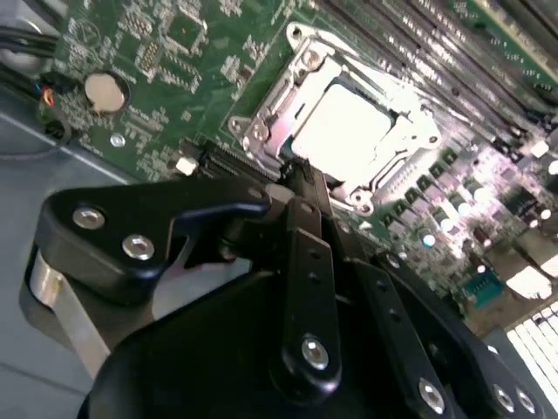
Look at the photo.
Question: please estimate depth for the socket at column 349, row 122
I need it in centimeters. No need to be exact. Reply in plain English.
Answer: From where the picture was taken, the socket at column 349, row 122 is about 18 centimeters away.

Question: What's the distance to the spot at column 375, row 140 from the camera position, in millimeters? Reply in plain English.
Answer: The distance between the lens and the spot at column 375, row 140 is 187 millimeters.

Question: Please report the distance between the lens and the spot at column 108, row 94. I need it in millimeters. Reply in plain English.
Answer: Relative to the camera, the spot at column 108, row 94 sits at a depth of 180 millimeters.

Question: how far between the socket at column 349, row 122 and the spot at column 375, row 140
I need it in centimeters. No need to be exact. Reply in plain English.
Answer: distance from the socket at column 349, row 122 to the spot at column 375, row 140 is roughly 2 centimeters

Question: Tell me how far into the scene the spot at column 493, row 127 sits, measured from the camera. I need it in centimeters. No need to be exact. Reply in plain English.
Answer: The spot at column 493, row 127 sits 19 centimeters from the camera.

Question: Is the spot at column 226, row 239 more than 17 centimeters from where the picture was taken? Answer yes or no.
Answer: no

